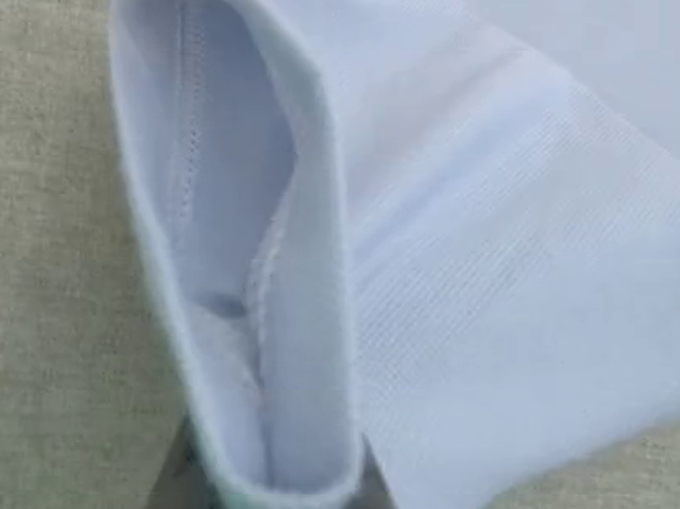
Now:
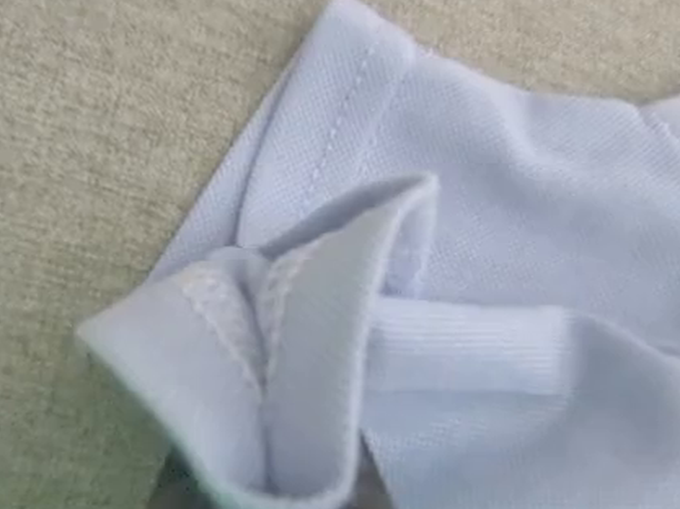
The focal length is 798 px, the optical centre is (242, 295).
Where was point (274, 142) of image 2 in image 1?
out of view
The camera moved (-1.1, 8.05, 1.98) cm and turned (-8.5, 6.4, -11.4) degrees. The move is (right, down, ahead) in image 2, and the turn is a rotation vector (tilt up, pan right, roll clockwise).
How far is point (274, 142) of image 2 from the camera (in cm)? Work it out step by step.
In image 1: out of view, so can't triangulate
Depth by eye ≈ 14.8 cm
